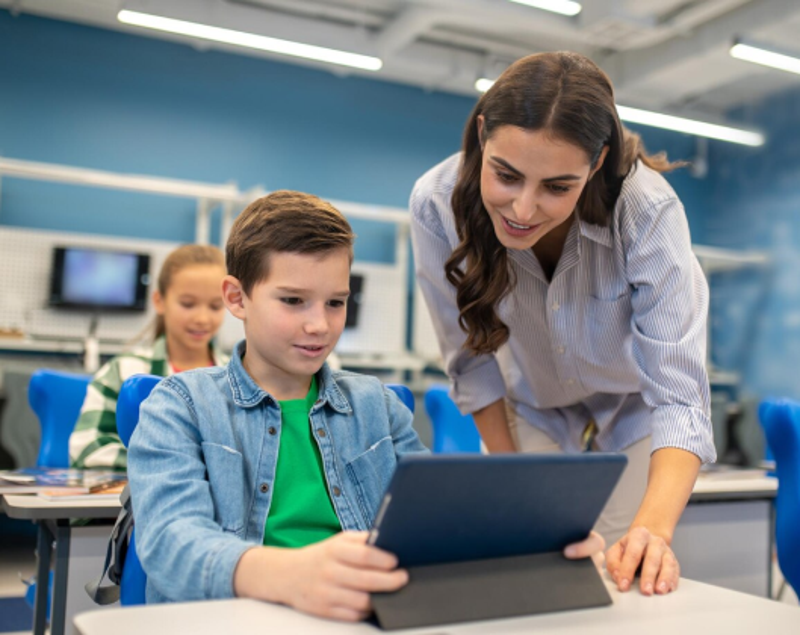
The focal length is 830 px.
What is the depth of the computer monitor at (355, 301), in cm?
585.2
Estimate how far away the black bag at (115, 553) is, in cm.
123.1
